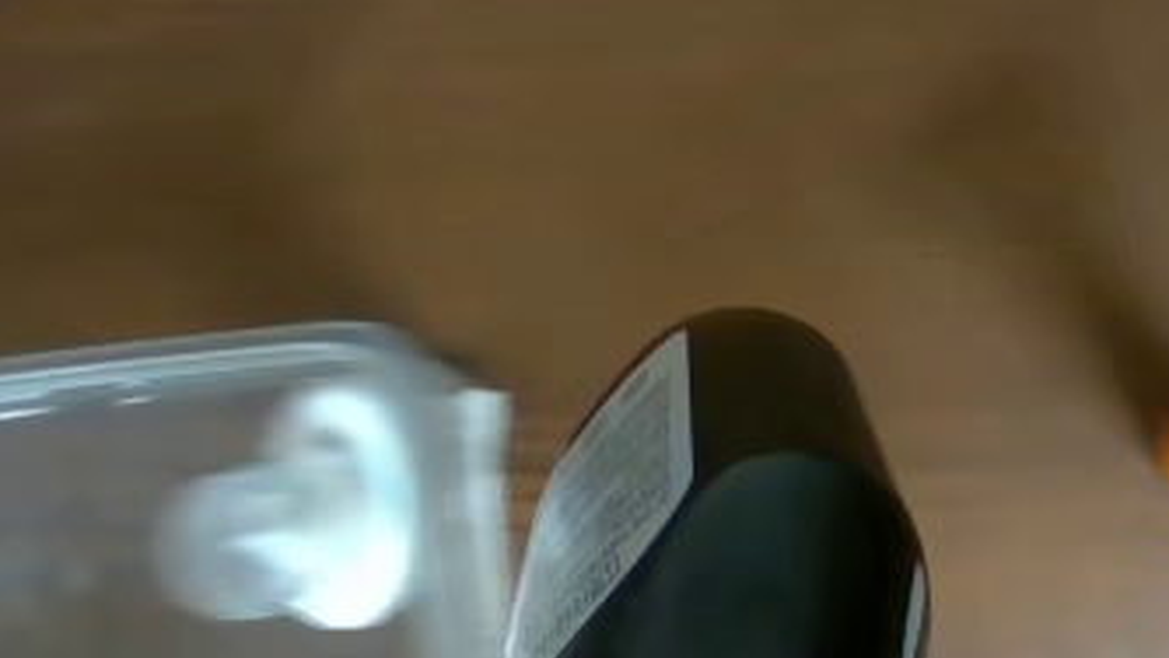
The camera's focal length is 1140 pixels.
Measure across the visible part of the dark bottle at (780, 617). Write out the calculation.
Actual size ≈ 4.3 cm
Edges: (527, 574), (921, 642)
Apparent size = √((921 - 527)² + (642 - 574)²) = 400 px
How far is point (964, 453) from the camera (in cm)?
35.2
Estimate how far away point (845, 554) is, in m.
0.107
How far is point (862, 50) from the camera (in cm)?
34.6
